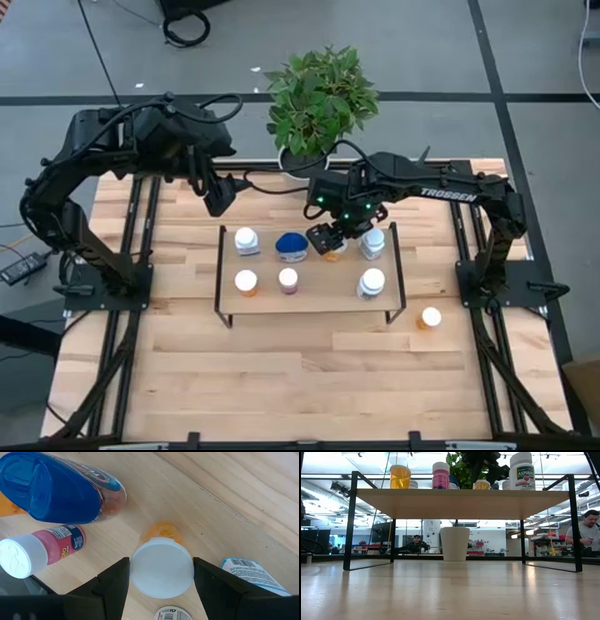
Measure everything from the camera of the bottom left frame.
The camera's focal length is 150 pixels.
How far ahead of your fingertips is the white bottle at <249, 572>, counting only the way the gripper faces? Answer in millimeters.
14 mm

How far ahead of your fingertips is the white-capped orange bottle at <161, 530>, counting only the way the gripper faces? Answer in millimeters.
48 mm

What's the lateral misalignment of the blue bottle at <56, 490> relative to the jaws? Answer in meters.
0.065 m to the left

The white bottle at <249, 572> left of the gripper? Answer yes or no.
No

